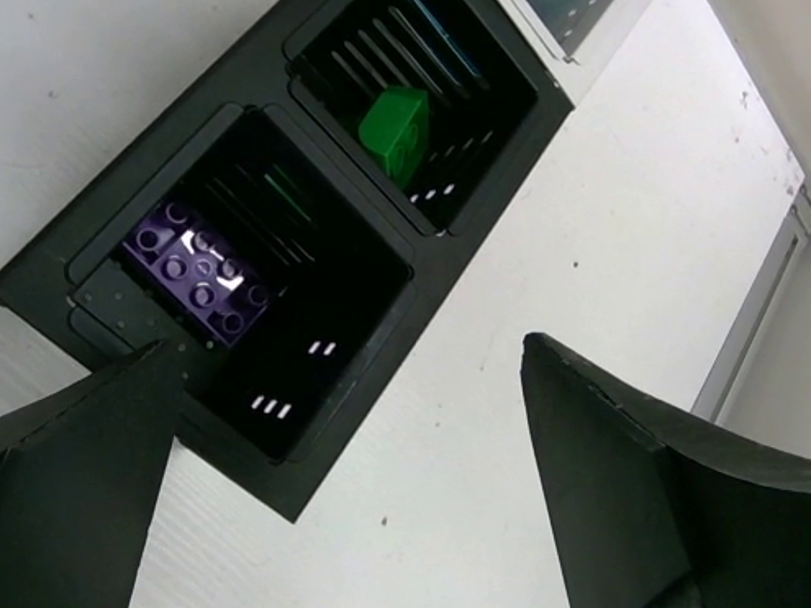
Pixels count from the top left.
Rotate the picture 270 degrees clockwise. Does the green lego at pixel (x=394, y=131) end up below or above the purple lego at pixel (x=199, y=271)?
above
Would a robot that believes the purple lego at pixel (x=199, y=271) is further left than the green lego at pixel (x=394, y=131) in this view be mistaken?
no
